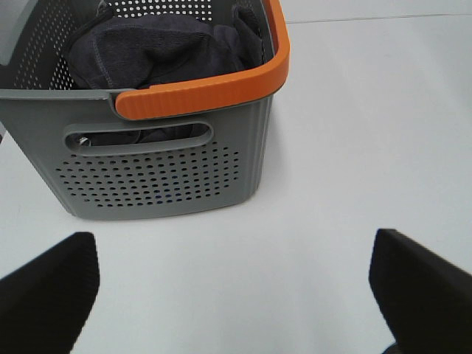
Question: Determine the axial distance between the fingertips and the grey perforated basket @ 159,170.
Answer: ~8.5 inches.

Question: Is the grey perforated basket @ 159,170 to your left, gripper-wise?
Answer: Yes.

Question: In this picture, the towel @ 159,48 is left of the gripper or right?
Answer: Left.

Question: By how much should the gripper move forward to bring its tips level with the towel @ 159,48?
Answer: ~13.5 inches.

